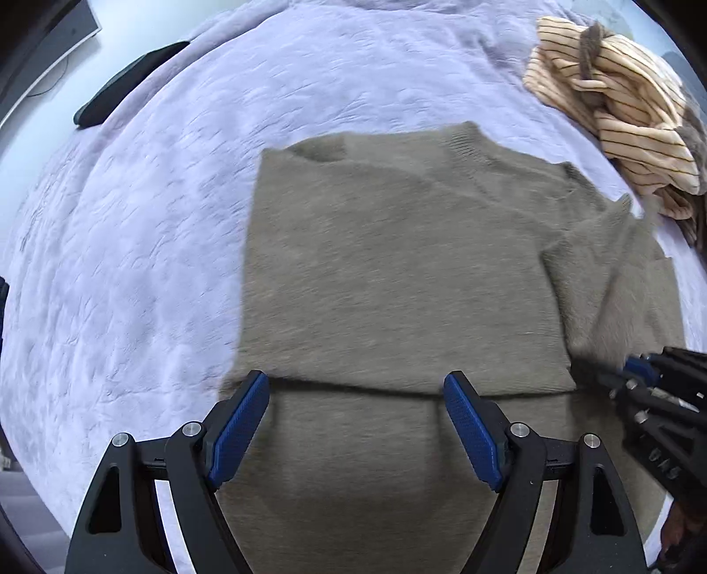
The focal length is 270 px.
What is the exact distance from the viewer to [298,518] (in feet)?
0.352

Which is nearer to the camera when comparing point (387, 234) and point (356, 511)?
point (356, 511)

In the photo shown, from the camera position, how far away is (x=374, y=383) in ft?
0.428

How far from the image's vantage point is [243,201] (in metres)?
0.175

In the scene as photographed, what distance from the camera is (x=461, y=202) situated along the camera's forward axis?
16.7cm

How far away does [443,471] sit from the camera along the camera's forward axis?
0.117 meters

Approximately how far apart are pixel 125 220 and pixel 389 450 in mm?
276

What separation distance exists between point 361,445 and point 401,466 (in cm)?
2.4

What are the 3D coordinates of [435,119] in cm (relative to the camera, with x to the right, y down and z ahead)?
(7.4, -16.5, 20.1)

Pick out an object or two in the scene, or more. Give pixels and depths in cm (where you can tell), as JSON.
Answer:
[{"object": "striped cream garment", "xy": [619, 111]}, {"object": "olive-grey sweater", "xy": [398, 265], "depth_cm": 15.2}, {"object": "lilac blanket", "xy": [133, 265], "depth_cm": 16.1}]

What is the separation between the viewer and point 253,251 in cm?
15.4

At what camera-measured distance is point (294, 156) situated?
0.175 m

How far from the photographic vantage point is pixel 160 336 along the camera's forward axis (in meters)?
0.144

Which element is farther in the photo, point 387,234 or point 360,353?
point 387,234

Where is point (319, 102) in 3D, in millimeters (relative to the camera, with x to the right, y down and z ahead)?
(-33, -191, 211)

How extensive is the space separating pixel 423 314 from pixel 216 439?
114mm

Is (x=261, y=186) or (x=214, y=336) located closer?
(x=214, y=336)

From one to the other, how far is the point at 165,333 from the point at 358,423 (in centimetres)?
13.2
